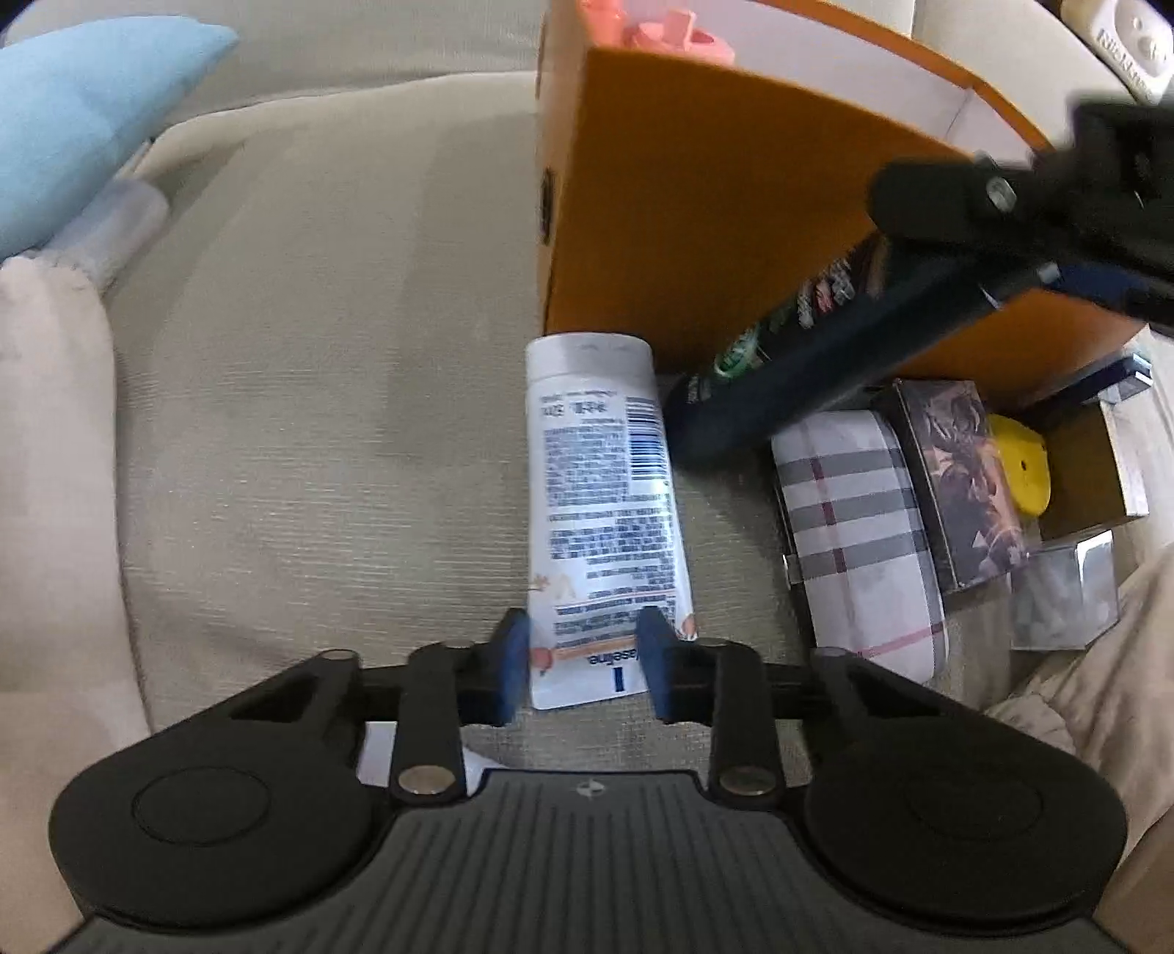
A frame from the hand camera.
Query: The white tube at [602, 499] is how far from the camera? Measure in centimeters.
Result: It's roughly 15.3 cm from the lens.
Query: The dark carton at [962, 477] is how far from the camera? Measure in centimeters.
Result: It's roughly 17.2 cm from the lens.
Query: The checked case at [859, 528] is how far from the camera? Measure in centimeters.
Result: It's roughly 16.3 cm from the lens.
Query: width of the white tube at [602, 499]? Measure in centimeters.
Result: That'd be about 4.3 cm.
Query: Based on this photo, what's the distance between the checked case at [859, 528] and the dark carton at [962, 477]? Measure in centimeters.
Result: ~5.7 cm
